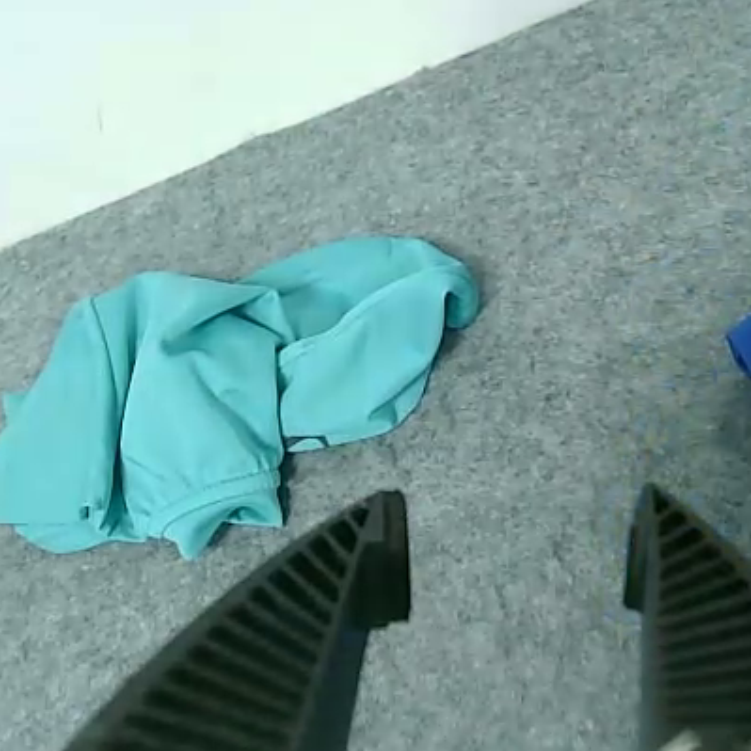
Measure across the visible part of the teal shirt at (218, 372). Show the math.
Physical size: about 11.3 cm
Opposite edges: (204, 279), (243, 523)
Apparent size = sqrt((243 - 204)^2 + (523 - 279)^2) = 247 px
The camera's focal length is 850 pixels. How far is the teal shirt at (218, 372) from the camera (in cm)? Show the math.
Distance from the camera = focal length * physical size / apparent size = 850 * 11.3 / 247 = 38.9 cm
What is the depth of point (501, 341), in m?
0.392
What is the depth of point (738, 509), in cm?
33.2
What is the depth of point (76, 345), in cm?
42.2
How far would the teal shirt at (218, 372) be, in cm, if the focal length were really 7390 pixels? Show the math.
Distance from the camera = focal length * physical size / apparent size = 7390 * 11.3 / 247 = 338.1 cm
